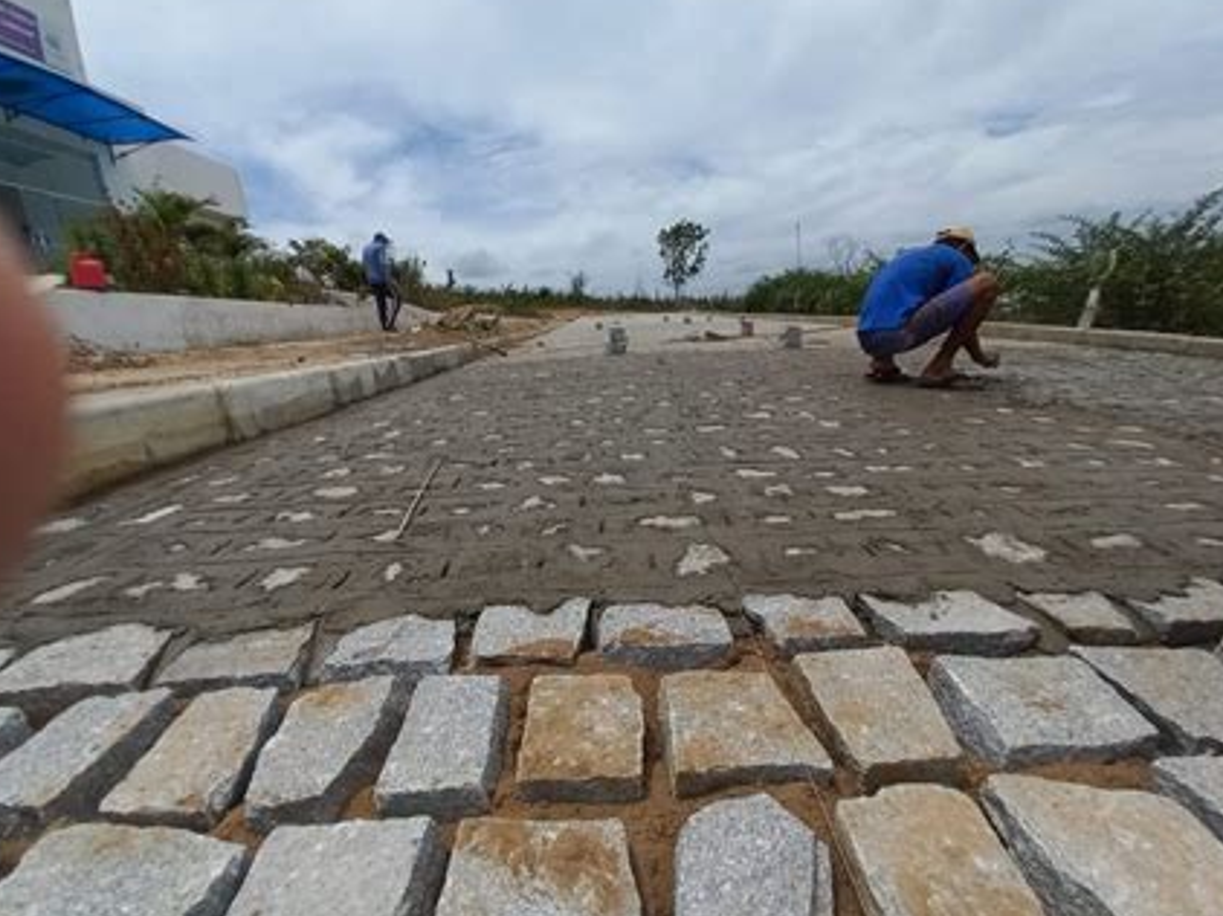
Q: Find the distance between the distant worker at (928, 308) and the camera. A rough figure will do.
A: Roughly 4.2 metres.
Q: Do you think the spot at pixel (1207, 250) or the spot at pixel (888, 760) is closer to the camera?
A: The spot at pixel (888, 760).
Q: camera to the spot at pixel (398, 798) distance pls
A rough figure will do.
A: Roughly 1.5 metres.
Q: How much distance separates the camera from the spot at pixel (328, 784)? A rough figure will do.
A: Roughly 1.5 metres.
